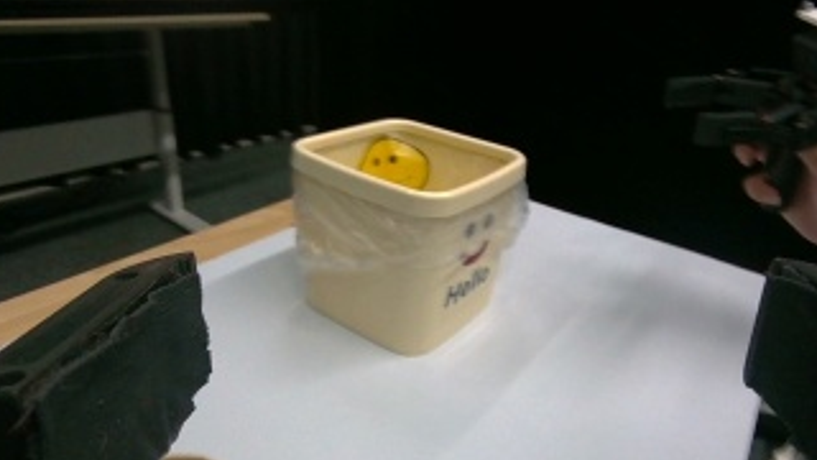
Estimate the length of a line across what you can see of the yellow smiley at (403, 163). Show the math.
Real size ~ 6.3 cm
Opposite edges: (367, 151), (427, 172)
Size in pixels = sqrt((427 - 367)**2 + (172 - 151)**2) = 64 px
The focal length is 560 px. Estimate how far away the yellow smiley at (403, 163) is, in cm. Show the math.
Distance from the camera = focal length * real size / size in pixels = 560 * 6.3 / 64 = 55.1 cm
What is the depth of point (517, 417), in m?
0.414
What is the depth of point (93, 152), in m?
1.915
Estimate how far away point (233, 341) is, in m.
0.464
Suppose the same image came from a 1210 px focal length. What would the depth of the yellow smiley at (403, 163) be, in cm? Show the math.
Distance from the camera = focal length * real size / size in pixels = 1210 * 6.3 / 64 = 119.1 cm
